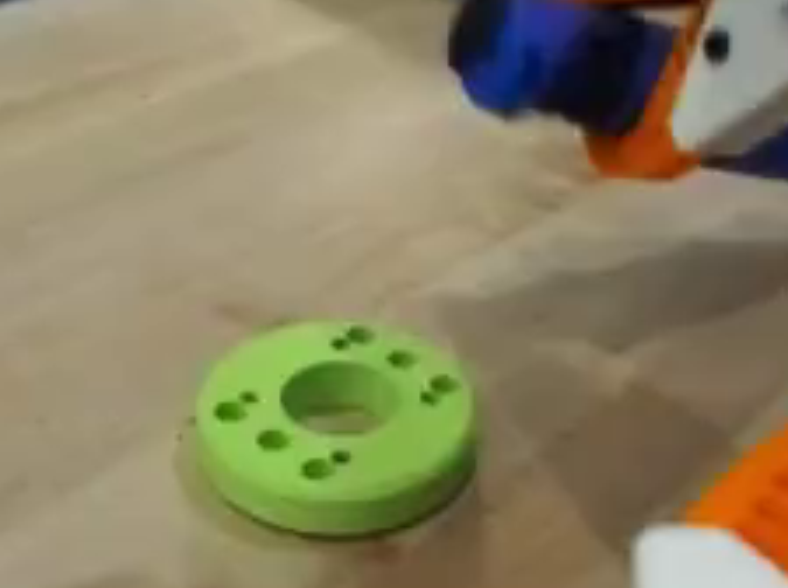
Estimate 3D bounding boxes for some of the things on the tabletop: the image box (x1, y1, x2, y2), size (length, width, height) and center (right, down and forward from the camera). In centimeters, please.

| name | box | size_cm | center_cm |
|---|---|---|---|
| green plastic disc | [193, 322, 476, 536] | [8.4, 8.0, 2.1] | [-1.8, 4.6, 41.0] |

